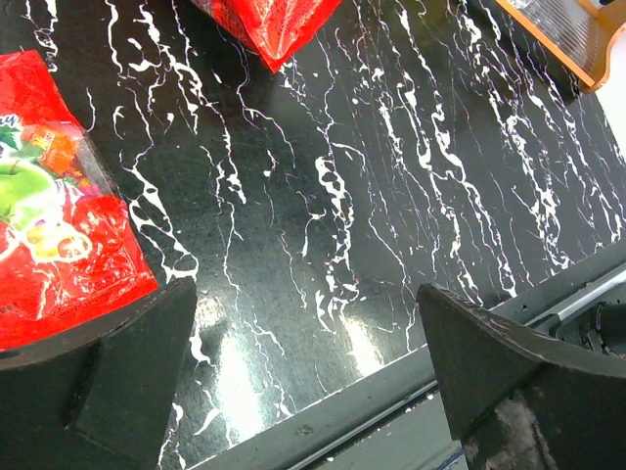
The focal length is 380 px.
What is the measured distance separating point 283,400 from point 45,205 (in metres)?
0.211

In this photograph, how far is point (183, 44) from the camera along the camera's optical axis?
0.329 m

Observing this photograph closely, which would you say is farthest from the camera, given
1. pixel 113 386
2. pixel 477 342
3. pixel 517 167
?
pixel 517 167

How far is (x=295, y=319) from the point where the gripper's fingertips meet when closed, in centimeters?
17.5

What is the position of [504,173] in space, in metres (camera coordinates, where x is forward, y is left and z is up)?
(0.480, -0.240, 0.082)

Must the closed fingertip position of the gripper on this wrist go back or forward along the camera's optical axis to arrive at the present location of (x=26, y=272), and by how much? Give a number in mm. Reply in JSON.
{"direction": "forward", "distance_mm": 42}

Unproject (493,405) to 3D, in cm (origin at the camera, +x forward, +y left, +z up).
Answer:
(9.8, -4.7, -4.4)

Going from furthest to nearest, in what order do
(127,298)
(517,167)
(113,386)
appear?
(517,167) > (127,298) > (113,386)

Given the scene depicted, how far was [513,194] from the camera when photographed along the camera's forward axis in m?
0.479

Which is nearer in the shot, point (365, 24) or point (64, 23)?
point (64, 23)

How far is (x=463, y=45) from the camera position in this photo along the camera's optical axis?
50.4 centimetres

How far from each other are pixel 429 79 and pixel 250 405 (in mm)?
407

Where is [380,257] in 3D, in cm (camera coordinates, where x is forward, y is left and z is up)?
(36.8, -6.3, -1.8)

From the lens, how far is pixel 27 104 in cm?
20.8

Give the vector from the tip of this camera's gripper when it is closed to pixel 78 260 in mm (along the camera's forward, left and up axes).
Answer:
(55, 126, 7)

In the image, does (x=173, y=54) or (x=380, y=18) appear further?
(x=380, y=18)

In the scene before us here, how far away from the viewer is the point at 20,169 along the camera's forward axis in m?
0.195

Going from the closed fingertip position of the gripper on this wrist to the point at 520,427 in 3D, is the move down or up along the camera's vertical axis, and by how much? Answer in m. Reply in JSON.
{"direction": "down", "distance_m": 0.024}

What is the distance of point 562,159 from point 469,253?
0.859 feet

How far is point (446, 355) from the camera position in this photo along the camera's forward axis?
126mm

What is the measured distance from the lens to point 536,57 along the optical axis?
1.901ft

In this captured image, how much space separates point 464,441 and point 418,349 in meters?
0.261

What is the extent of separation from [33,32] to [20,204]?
170 mm

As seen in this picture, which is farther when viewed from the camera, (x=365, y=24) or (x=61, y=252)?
(x=365, y=24)

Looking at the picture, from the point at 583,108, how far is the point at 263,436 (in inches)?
26.49

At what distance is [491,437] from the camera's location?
0.099 m

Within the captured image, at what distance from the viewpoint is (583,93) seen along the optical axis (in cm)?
61.8
